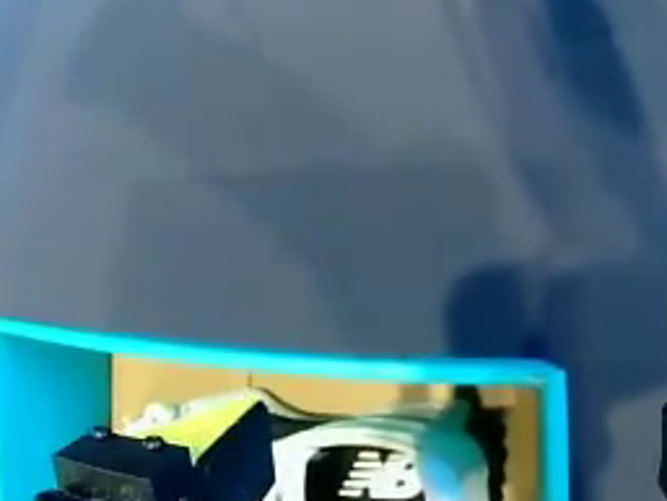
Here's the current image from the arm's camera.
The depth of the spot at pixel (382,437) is 29 cm.
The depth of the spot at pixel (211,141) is 47 cm.
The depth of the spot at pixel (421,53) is 42 cm.
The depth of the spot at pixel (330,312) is 41 cm.
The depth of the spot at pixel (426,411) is 36 cm.
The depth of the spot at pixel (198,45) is 51 cm.
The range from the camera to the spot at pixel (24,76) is 61 cm.
